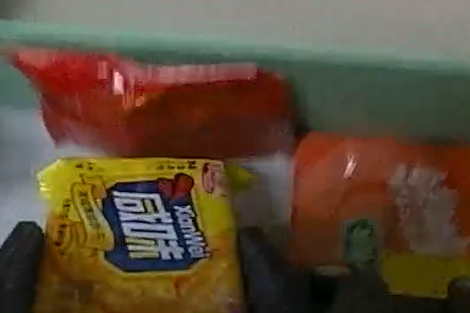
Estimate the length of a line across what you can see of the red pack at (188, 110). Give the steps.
Real span ≈ 8.1 cm
Endpoints: (41, 100), (292, 118)
Span in pixels = √((292 - 41)² + (118 - 100)²) = 252 px
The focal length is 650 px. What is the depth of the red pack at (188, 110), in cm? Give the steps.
Depth = focal length · real span / span in pixels = 650 · 8.1 / 252 = 20.9 cm
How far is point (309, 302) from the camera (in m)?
0.092
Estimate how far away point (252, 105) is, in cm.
18.2
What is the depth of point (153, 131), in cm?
19.8
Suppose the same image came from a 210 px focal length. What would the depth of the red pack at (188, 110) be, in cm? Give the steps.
Depth = focal length · real span / span in pixels = 210 · 8.1 / 252 = 6.8 cm
